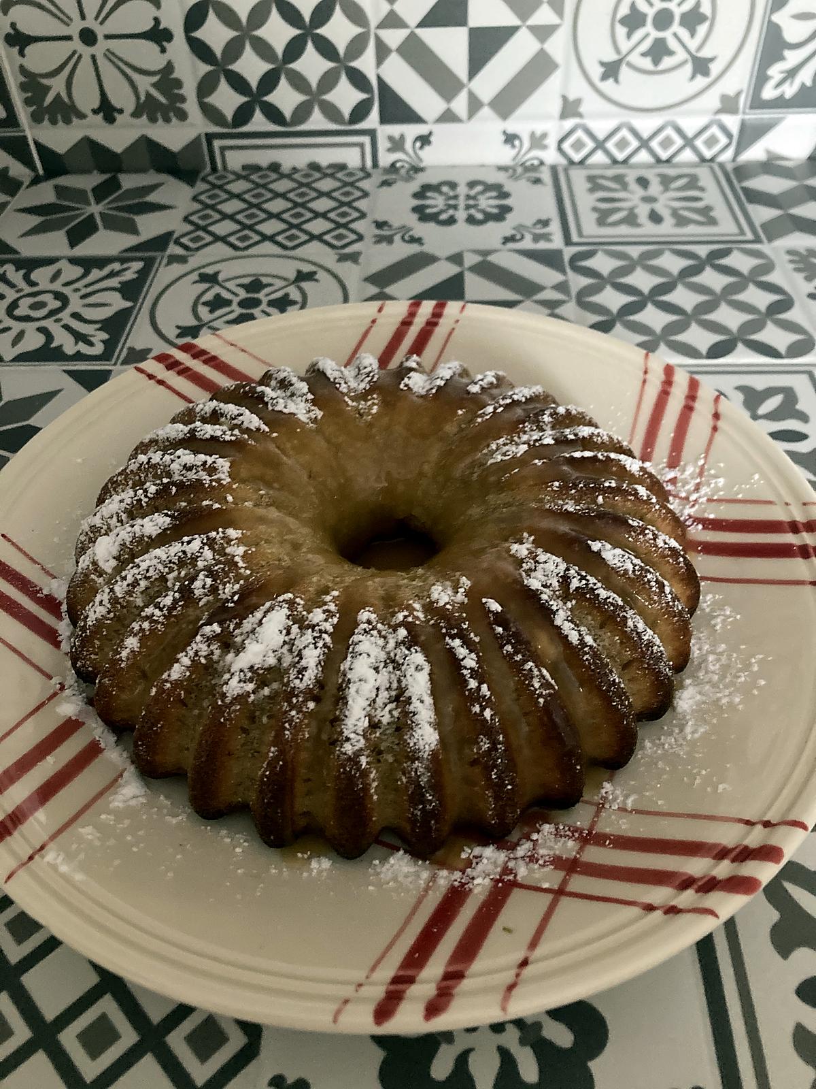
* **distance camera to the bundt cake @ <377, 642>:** 452 mm
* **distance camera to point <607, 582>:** 475 mm
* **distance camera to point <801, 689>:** 470 mm
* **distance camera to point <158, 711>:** 460 mm
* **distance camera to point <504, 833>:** 447 mm
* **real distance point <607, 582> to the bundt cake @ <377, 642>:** 88 mm
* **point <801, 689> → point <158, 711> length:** 229 mm
